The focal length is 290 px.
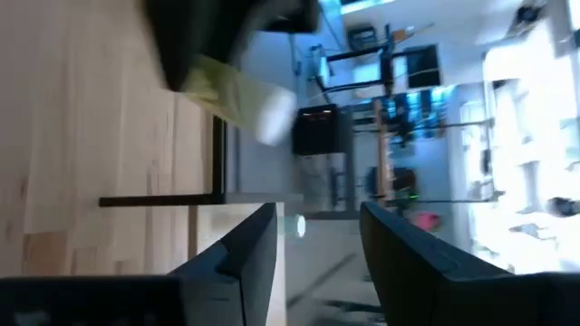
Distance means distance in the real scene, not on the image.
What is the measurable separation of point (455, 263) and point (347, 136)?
3.150 metres

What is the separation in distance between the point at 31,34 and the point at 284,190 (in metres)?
2.558

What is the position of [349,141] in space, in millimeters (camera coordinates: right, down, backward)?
(574, -233, -3167)

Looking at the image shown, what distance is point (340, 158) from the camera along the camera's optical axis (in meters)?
3.767

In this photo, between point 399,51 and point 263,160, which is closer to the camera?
point 263,160

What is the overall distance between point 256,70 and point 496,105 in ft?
11.350

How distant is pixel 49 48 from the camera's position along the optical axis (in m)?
0.309

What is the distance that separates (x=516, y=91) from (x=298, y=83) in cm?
299.3

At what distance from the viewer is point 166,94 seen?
45.4 centimetres

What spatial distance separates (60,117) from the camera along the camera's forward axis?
314 millimetres

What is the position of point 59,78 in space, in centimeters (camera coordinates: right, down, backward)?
(-25.7, -9.2, -31.6)

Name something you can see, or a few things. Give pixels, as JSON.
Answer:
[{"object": "yellow bottle", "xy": [240, 94]}]

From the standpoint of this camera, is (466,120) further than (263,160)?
Yes

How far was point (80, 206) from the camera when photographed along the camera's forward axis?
1.078 ft

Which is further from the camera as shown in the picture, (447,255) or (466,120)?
(466,120)

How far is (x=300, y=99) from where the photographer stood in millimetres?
3382

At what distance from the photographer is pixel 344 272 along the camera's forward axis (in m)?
4.277

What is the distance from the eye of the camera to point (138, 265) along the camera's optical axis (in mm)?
391
